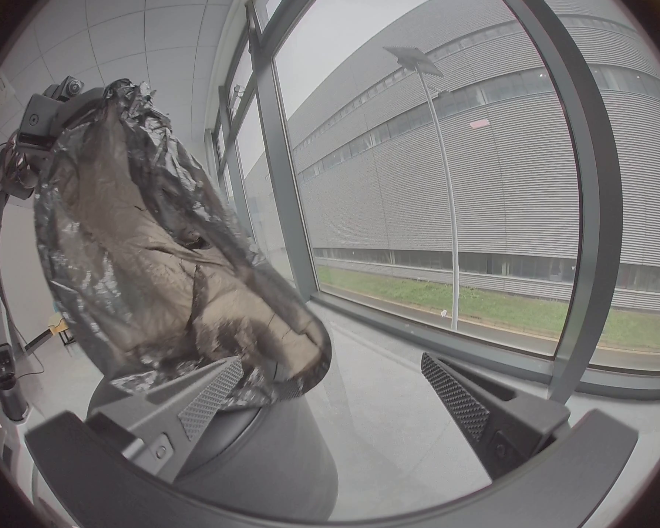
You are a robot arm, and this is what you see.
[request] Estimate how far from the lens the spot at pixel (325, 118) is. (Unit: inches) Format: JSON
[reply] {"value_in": 33.9}
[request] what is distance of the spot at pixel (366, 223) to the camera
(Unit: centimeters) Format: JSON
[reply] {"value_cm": 88.1}
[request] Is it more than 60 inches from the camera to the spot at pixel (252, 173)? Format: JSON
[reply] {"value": true}
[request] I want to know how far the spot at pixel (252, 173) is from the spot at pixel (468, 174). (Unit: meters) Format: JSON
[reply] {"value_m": 2.043}
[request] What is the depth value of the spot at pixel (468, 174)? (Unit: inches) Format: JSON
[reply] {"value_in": 18.8}
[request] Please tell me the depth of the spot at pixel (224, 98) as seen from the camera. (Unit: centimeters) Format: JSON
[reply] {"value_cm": 189.5}
